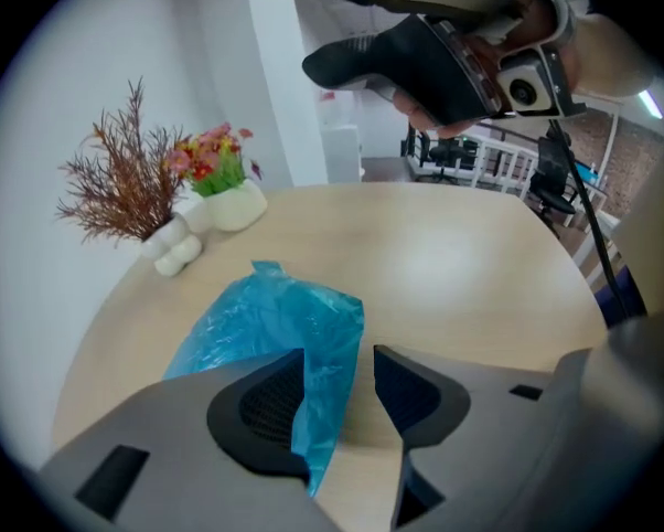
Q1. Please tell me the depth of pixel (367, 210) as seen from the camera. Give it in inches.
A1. roughly 10.5 in

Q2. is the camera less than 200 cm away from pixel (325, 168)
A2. yes

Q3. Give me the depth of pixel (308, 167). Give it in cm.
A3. roughly 91.0 cm

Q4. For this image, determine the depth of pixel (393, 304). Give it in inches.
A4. roughly 5.7 in

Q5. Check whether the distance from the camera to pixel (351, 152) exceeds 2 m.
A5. no

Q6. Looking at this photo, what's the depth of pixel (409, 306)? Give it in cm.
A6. roughly 14.1 cm

